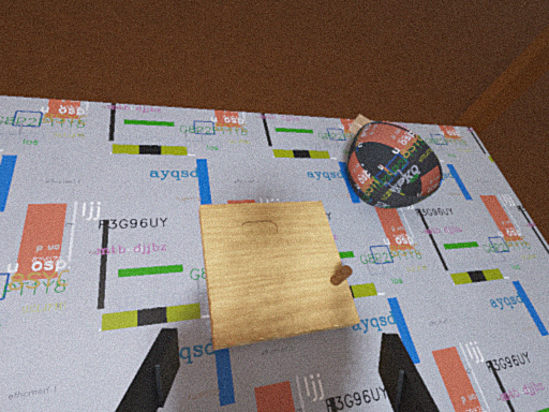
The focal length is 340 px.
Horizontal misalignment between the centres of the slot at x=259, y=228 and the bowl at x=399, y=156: 16.7 cm
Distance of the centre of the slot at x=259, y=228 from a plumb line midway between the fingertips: 12.7 cm
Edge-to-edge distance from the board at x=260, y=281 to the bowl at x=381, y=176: 4.3 cm
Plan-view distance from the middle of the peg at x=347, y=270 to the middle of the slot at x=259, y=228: 8.5 cm
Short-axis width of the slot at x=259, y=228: 1.8 cm
